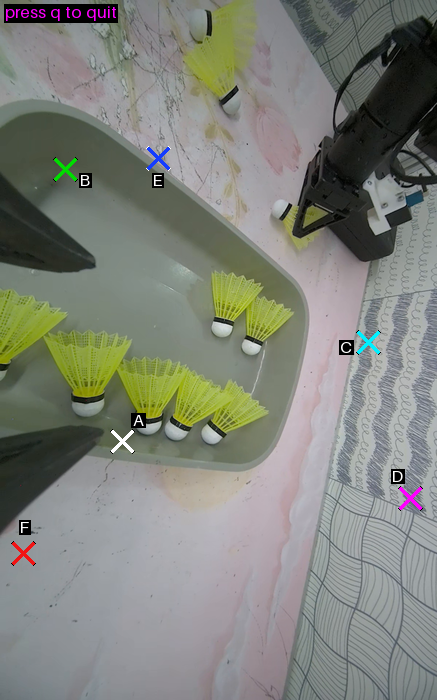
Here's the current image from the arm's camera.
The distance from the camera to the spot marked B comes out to 23.3 cm.
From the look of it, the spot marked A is 22.7 cm from the camera.
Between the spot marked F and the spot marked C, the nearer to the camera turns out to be the spot marked F.
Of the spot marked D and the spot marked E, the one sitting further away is the spot marked D.
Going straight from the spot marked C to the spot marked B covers 57.0 cm.
